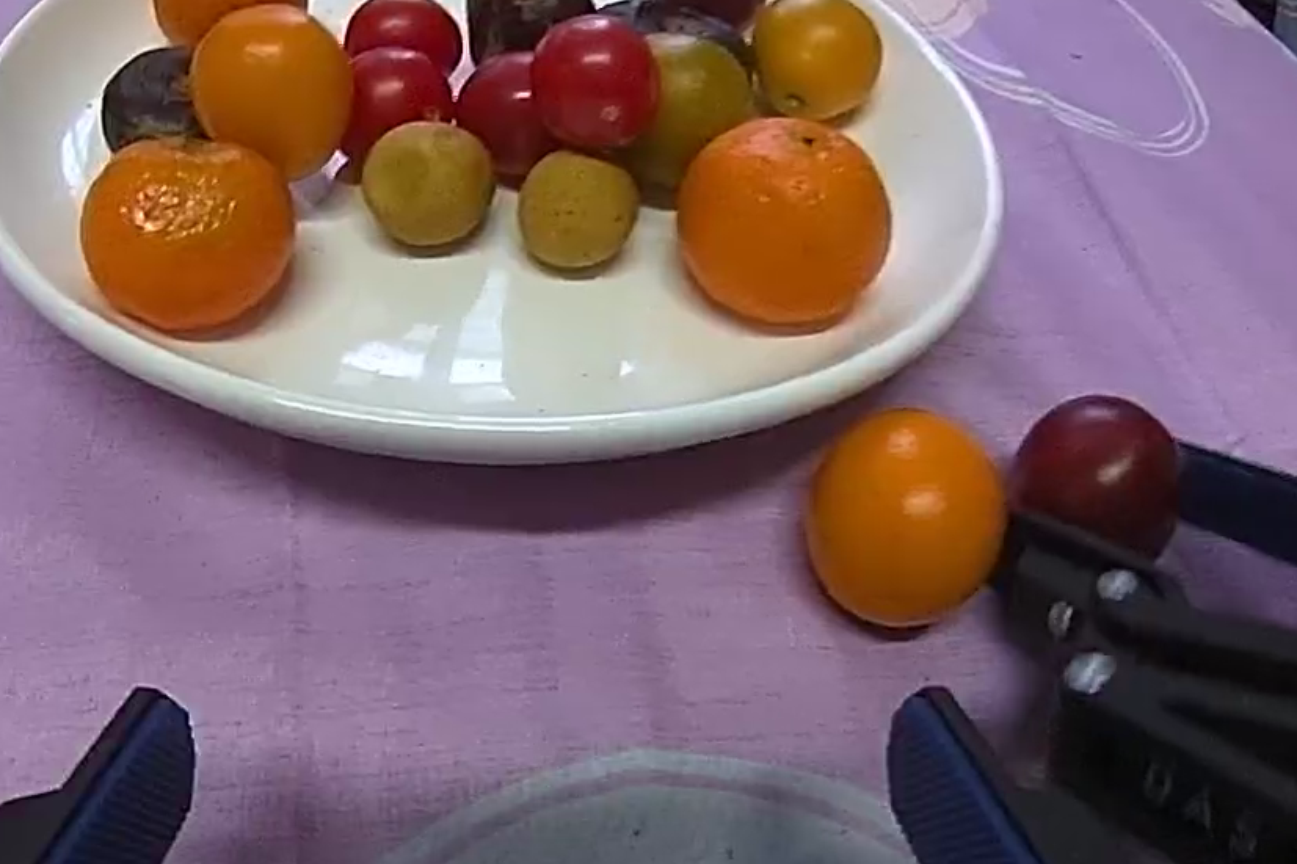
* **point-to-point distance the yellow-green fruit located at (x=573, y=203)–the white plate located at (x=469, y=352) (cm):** 3.8
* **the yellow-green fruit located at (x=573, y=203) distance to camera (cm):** 19.4
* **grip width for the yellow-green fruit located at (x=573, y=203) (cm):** 2.4
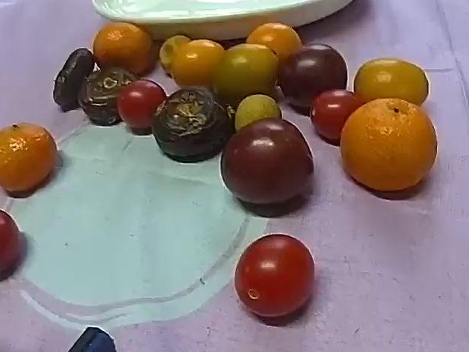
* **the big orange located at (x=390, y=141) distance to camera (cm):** 19.8
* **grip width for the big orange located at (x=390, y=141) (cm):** 4.4
